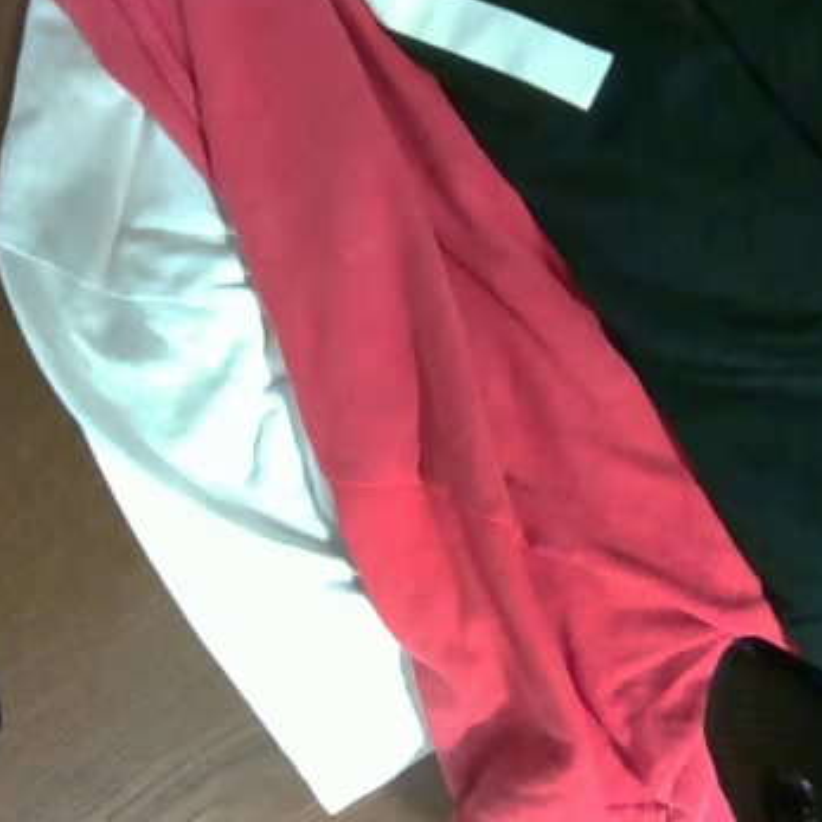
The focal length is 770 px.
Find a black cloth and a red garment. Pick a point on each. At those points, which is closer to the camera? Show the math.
Black cloth: at (818, 197), depth ≈ 19.8 cm
Red garment: at (560, 583), depth ≈ 22.6 cm
Compare the depths: 19.8 < 22.6
Answer: black cloth
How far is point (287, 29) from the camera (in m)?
0.211
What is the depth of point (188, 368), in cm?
23.7
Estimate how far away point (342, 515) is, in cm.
22.7
